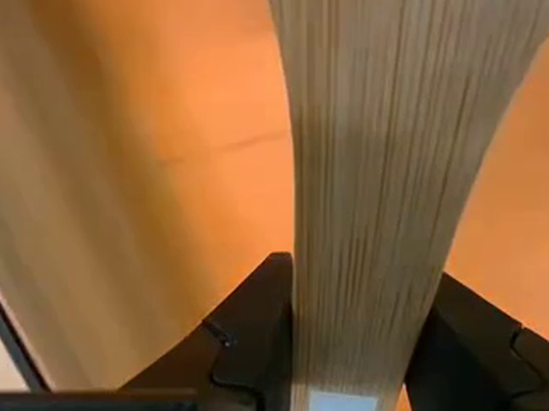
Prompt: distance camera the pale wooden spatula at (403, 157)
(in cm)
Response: approx. 6.5 centimetres

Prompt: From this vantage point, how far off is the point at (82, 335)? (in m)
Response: approx. 0.154 metres

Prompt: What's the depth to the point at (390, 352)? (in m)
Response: approx. 0.083 metres

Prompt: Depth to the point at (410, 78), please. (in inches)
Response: approx. 2.4 inches

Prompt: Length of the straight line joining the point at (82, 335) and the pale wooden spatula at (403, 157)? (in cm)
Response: approx. 12.0 centimetres

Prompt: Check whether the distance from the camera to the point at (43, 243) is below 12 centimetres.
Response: no

